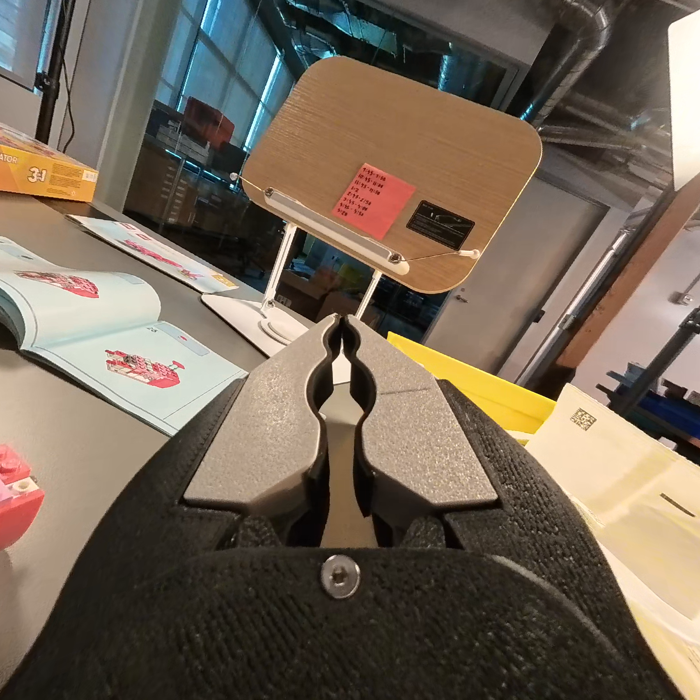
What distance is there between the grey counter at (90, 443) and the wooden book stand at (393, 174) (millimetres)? 408 millimetres or so.
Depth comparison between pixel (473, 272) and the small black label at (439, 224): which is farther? Pixel (473, 272).
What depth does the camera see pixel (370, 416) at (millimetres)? The depth is 84 millimetres.
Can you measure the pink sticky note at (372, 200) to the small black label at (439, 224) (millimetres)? My estimate is 90 millimetres.
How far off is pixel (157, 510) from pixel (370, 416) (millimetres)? That's roughly 49 millimetres.
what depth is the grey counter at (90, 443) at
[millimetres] Maybe 177 millimetres.
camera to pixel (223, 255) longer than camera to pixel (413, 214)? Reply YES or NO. YES
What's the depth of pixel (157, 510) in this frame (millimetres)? The depth is 63 millimetres.
